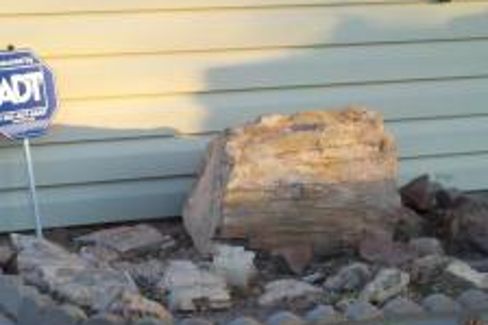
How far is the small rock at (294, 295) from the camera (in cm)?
612.5
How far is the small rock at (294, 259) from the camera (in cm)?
660.2
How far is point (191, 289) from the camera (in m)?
6.023
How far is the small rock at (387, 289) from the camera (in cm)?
609.4
